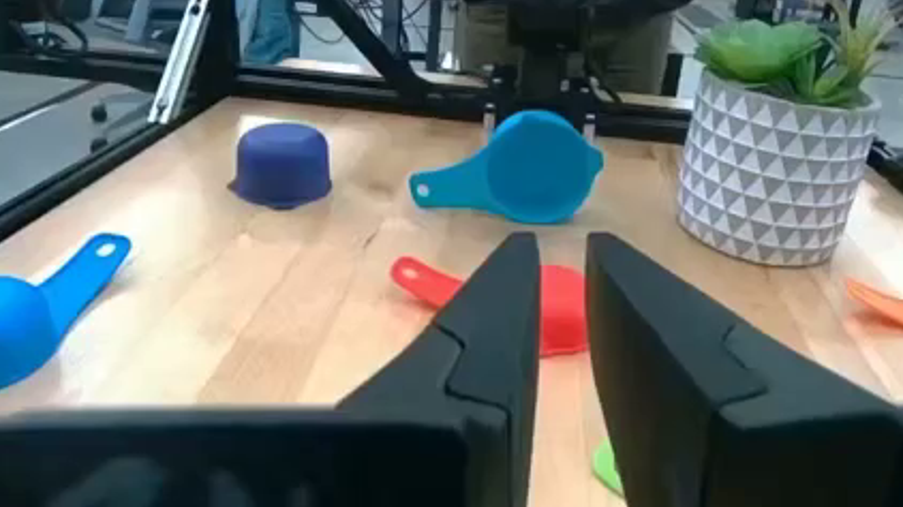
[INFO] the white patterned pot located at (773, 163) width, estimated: 12.6 cm
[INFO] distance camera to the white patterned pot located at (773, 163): 48.8 cm
